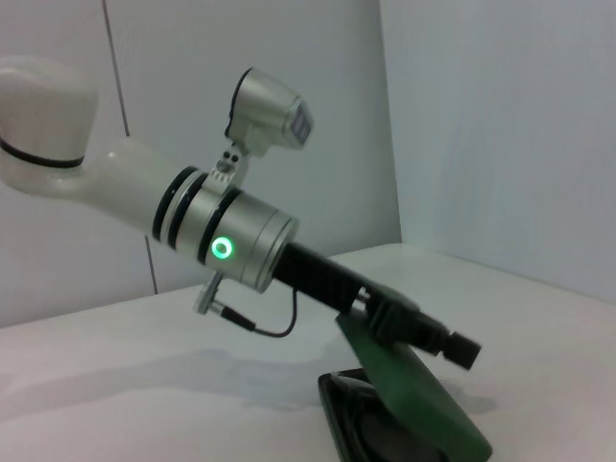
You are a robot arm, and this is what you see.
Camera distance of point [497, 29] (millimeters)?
roughly 628 mm
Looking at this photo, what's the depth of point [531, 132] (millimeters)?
roughly 615 mm
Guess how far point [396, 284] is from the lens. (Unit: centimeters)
roughly 73.0 cm
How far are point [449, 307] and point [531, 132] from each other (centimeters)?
roughly 19.5 cm
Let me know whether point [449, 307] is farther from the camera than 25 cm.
yes
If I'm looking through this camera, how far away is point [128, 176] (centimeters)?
roughly 38.8 cm
